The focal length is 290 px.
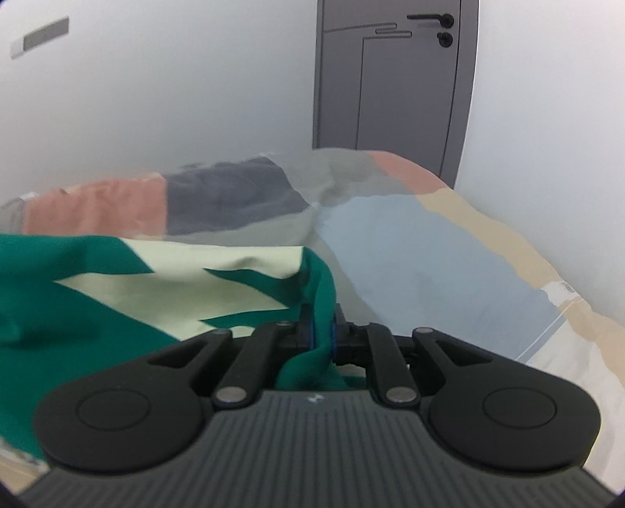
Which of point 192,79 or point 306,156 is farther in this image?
point 192,79

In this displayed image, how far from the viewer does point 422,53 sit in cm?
78.1

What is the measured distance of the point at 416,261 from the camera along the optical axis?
0.270 metres

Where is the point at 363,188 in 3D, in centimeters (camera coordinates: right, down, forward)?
(5.9, -7.3, 37.5)

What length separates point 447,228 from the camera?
0.321m

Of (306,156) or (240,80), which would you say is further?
(240,80)

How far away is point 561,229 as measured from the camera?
1.832ft

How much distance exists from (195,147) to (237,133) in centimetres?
22.1

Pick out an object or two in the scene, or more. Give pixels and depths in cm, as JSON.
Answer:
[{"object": "grey door", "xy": [390, 78], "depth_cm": 94.6}]

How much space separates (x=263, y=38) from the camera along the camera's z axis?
3.735ft

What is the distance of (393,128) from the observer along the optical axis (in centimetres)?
101.8

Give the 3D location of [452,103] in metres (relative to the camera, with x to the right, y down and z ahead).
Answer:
(0.417, -0.438, 0.760)

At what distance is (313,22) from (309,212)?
1.405 meters

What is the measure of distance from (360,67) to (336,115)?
0.963 ft

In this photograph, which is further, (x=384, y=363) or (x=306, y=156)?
(x=306, y=156)

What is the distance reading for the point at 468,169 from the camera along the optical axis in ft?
2.601

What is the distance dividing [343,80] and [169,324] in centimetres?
132.5

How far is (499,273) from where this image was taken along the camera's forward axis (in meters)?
0.256
